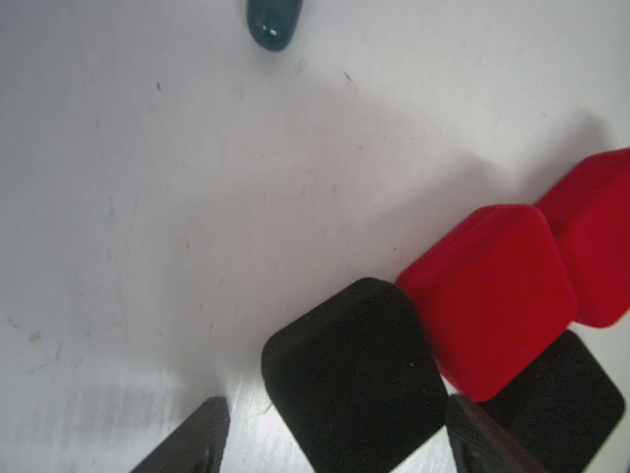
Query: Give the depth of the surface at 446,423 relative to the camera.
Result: That's 3.4 in.
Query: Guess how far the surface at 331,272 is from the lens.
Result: Approximately 4.2 in.
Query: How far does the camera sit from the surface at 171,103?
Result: About 3.7 in from the camera.
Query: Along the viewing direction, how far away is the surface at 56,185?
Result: It's about 3.5 in away.
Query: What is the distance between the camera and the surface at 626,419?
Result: Maybe 5.9 in.
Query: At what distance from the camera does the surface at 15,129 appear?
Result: It's roughly 3.4 in from the lens.
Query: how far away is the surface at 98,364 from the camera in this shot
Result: Maybe 3.7 in.
